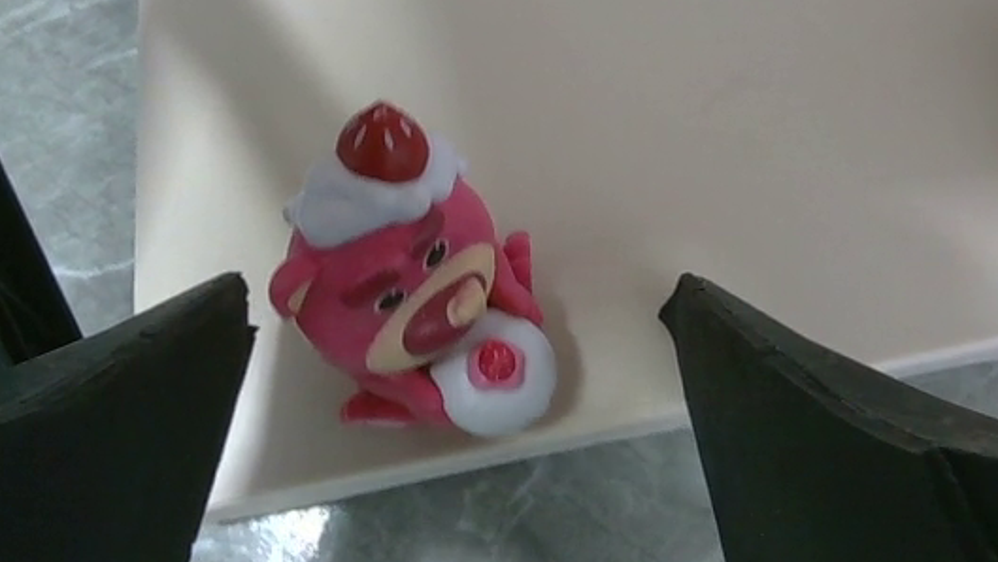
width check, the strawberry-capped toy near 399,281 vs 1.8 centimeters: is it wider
yes
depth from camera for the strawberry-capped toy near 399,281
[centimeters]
Maybe 11.1 centimeters.
